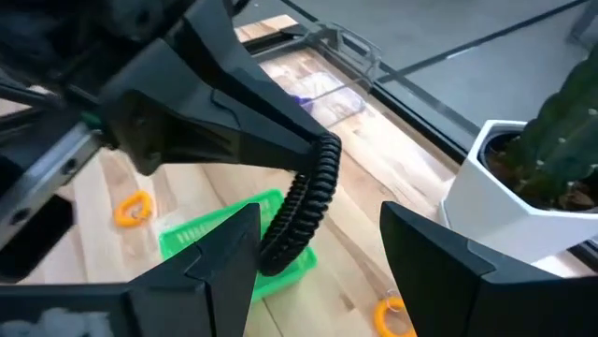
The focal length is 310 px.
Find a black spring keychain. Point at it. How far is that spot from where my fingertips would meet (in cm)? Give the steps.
Where the fingertips would meet: pixel (327, 218), depth ≈ 10.9 cm
Black spring keychain: pixel (304, 200), depth ≈ 10.3 cm
Ahead = object depth - fingertip depth = 10.3 - 10.9 = -0.6 cm
Right of the fingertips ≈ -0.8 cm
Down from the fingertips ≈ -0.7 cm
Straight-line distance = sqrt(ahead^2 + right^2 + down^2) = sqrt((-0.6)^2 + (-0.8)^2 + (-0.7)^2) = 1.2 cm
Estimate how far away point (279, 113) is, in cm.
12.0
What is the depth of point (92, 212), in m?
0.44
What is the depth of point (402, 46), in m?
2.46
